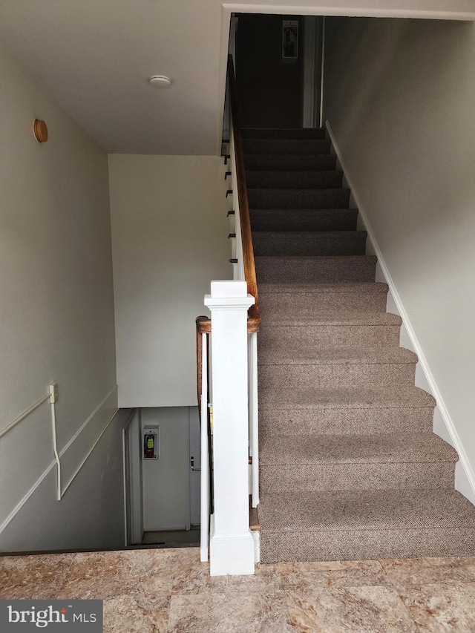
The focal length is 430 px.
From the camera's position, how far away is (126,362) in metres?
4.25

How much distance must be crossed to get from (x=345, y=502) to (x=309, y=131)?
3.72m

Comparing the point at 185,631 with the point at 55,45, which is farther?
the point at 55,45

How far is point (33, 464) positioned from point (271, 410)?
131cm

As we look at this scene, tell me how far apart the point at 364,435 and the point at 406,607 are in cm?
81

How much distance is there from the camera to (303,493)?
1.97m

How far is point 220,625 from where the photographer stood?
4.66 feet

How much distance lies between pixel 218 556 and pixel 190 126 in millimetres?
2818

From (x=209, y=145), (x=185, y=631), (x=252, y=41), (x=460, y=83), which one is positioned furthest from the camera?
(x=252, y=41)

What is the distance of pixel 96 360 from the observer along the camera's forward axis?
3.56m

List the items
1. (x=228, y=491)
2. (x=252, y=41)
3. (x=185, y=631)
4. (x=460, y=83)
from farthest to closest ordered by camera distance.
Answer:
(x=252, y=41) → (x=460, y=83) → (x=228, y=491) → (x=185, y=631)

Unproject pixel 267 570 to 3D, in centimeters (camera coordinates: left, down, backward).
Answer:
(-12, 98, -167)

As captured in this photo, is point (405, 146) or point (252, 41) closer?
point (405, 146)

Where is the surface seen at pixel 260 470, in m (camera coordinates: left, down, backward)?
(-0.10, 0.70, -1.98)

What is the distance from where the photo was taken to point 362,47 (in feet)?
11.2

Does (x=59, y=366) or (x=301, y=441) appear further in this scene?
(x=59, y=366)

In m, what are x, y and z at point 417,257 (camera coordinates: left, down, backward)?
(-1.02, -0.33, -2.46)

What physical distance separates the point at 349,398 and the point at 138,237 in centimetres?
268

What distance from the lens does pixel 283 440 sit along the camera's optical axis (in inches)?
83.6

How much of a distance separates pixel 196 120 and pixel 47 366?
77.0 inches

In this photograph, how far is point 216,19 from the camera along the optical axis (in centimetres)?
185

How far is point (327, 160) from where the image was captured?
3967mm

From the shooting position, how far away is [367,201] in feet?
10.7
